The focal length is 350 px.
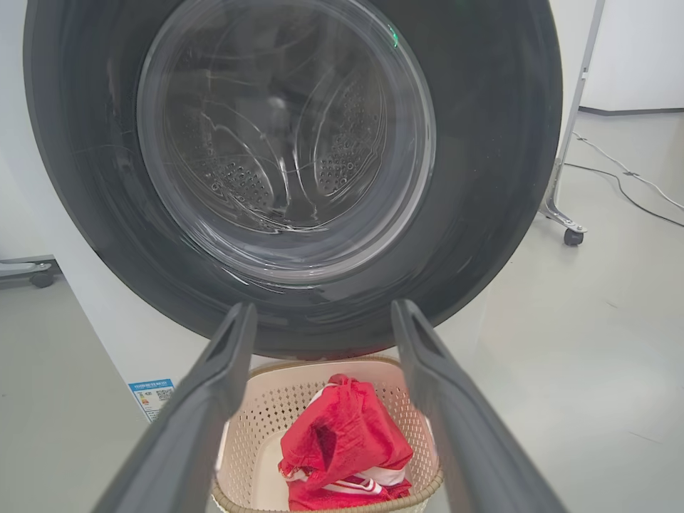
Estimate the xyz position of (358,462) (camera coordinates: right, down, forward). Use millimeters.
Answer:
(20, 242, 396)

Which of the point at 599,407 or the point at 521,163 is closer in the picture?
the point at 521,163

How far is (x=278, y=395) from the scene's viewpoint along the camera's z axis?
52.6cm

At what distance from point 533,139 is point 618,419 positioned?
69.4cm

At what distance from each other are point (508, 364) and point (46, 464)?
2.892 feet

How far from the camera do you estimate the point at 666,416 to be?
714 millimetres

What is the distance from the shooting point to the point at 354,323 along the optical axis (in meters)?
0.425

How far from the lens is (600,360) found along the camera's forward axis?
0.844 metres

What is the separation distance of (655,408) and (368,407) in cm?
71.5

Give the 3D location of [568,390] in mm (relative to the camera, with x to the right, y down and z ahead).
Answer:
(483, 286, 747)

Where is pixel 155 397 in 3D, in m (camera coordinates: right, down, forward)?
(-0.318, 0.242, 0.562)

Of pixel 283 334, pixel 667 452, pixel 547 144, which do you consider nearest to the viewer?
pixel 547 144

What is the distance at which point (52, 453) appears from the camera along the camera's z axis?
1.532ft

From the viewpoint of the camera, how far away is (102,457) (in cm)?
47.7

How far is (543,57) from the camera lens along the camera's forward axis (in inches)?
11.42

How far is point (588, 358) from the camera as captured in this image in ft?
2.779

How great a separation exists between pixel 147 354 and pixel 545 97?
607 mm

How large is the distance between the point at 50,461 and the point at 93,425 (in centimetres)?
7.2

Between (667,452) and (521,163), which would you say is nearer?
(521,163)

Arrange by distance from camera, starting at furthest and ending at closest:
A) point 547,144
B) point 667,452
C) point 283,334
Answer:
point 667,452
point 283,334
point 547,144

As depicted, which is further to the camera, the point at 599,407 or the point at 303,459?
the point at 599,407

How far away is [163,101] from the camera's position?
36.8 cm

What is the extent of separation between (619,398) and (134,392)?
3.179 ft
